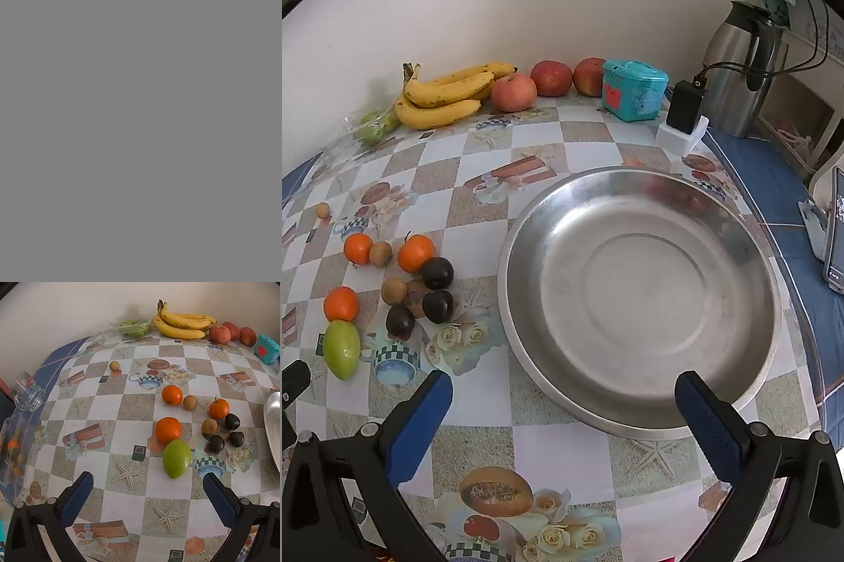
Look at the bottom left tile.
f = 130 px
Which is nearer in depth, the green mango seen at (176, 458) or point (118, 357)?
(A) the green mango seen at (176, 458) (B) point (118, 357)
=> A
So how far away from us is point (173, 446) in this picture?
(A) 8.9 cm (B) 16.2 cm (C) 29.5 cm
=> B
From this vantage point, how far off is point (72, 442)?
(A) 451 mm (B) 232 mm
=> B
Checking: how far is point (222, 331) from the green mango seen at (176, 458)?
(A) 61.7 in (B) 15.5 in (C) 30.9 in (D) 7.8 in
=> B
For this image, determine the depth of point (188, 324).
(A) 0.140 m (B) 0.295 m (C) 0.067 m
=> B
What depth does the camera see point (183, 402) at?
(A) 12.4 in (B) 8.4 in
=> B
